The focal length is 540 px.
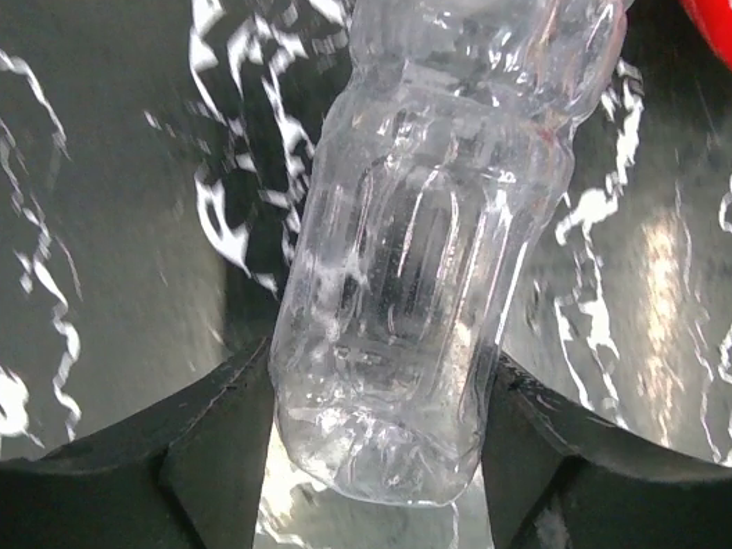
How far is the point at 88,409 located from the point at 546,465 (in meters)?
0.150

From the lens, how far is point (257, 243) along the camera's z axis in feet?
0.545

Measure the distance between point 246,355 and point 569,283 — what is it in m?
0.108

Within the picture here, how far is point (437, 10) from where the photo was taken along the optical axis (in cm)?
10.1

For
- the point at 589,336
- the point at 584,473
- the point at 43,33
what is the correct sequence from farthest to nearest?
1. the point at 589,336
2. the point at 43,33
3. the point at 584,473

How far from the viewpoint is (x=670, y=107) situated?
166mm

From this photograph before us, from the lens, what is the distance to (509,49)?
0.099 metres

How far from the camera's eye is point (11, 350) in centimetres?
16.8

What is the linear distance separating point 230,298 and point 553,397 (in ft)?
0.344

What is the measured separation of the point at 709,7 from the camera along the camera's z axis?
12.9 centimetres

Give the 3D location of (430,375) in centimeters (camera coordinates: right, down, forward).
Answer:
(1.3, 2.1, 11.1)

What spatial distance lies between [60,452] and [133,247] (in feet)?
0.328

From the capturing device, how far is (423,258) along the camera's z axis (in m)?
0.105

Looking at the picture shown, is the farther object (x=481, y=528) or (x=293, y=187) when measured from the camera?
(x=481, y=528)

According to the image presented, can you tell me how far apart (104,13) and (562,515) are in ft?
0.534

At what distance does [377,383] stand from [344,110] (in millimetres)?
56

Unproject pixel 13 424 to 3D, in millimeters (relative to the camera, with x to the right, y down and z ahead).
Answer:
(-112, 48, 173)

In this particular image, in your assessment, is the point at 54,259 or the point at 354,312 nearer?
the point at 354,312

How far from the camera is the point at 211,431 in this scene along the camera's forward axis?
0.091 metres

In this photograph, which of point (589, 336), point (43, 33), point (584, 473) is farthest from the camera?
point (589, 336)

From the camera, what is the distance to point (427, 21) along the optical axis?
4.00 inches

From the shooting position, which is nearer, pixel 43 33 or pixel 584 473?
pixel 584 473

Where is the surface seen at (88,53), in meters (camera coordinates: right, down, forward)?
(-0.077, -0.061, 0.151)
